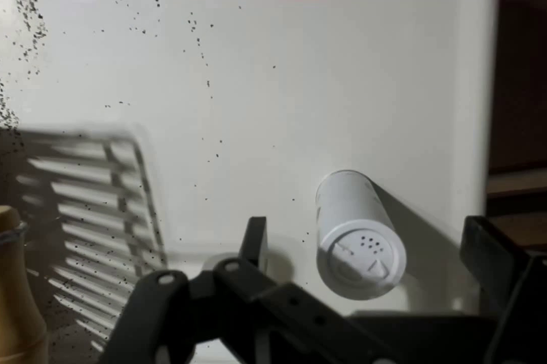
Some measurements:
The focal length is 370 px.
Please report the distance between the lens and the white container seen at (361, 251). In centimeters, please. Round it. 17
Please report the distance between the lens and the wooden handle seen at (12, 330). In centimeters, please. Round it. 14
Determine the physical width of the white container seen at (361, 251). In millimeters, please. 36
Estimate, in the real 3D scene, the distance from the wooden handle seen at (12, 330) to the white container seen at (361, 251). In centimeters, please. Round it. 14
